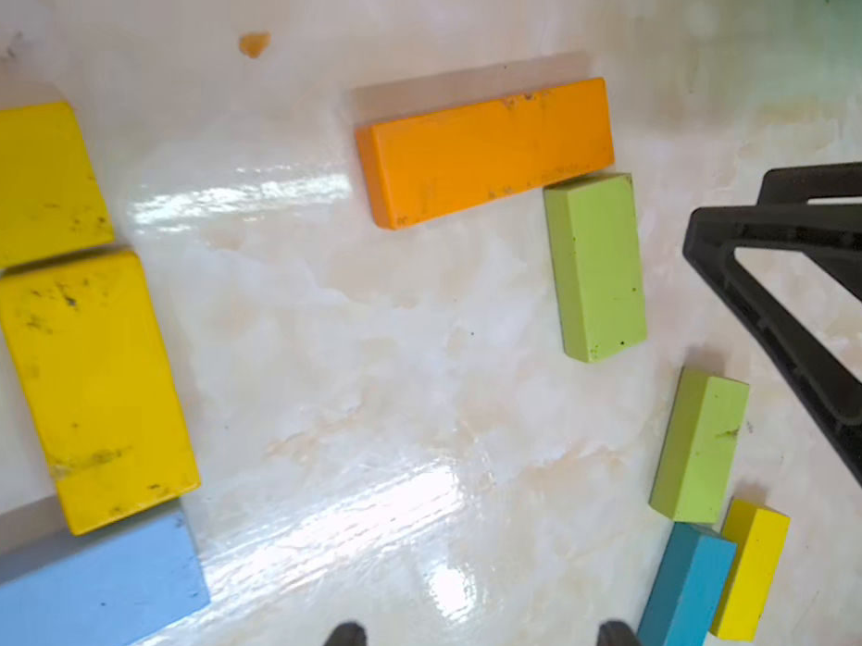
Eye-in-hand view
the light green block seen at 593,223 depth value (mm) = 214
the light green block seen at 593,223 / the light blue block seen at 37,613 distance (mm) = 183
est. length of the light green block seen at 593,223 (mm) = 60
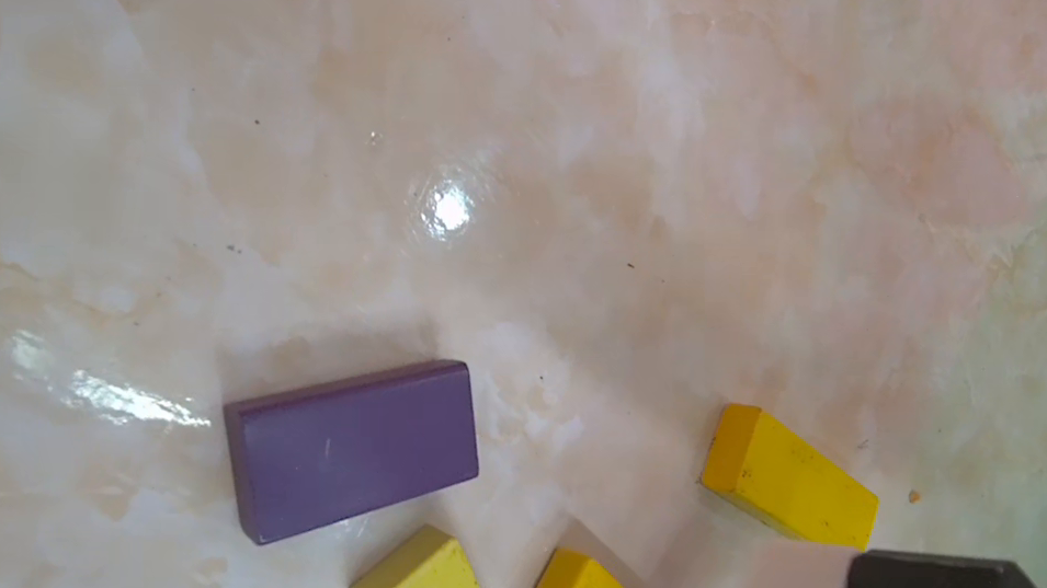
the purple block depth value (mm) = 173
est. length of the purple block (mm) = 61
